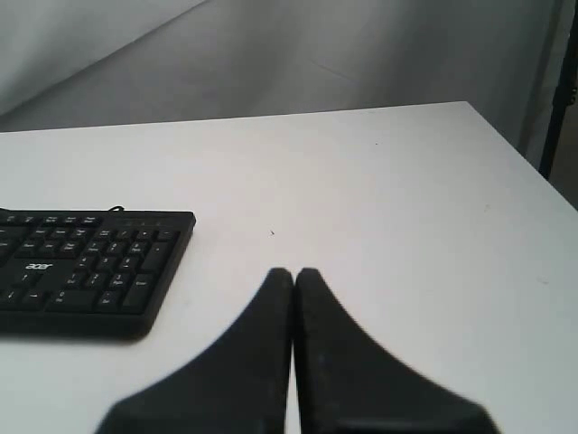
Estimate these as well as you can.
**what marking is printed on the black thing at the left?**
a light acer logo

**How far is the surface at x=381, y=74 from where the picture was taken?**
It's roughly 90.2 centimetres from the lens.

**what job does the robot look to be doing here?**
No clear task is underway; the gripper is just facing a mostly empty white table with a keyboard on it.

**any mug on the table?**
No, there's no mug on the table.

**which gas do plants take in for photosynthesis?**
carbon dioxide

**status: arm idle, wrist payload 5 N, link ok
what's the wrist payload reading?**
The wrist payload reads 5 N.

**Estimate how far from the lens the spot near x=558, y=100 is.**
It's roughly 85.9 centimetres from the lens.

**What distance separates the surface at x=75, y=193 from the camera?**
Around 51.0 centimetres.

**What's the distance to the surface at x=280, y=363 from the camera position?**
About 7.0 centimetres.

